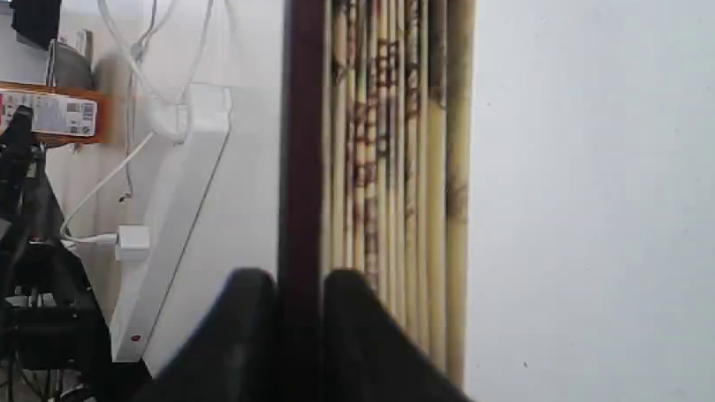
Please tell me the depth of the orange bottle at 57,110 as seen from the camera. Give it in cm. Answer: 133.8 cm
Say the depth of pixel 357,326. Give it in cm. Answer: 9.8 cm
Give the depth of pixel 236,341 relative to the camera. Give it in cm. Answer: 9.3 cm
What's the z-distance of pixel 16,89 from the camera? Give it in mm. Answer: 1313 mm
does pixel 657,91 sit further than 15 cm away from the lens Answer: yes
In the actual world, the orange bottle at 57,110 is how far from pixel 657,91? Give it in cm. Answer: 124.2 cm
